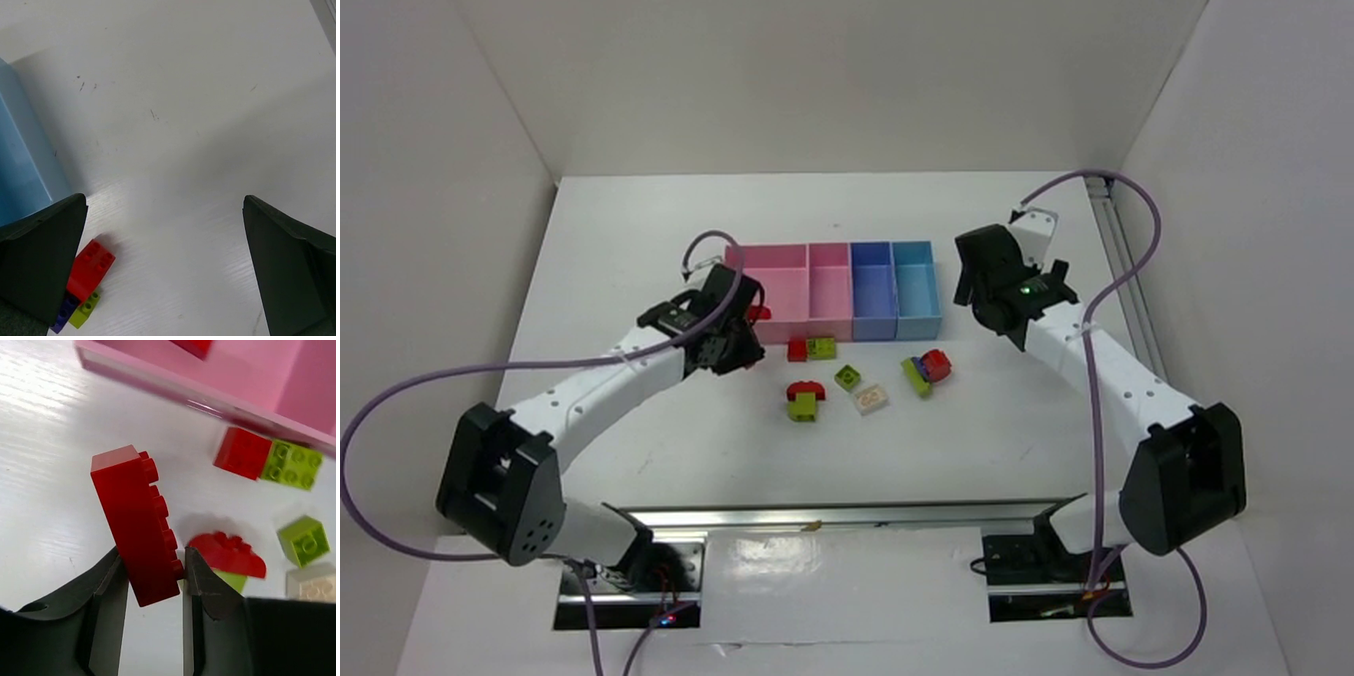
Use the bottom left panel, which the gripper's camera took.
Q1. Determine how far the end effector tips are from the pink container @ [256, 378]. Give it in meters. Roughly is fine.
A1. Around 0.16 m, I'd say.

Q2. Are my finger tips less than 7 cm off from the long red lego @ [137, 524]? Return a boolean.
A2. true

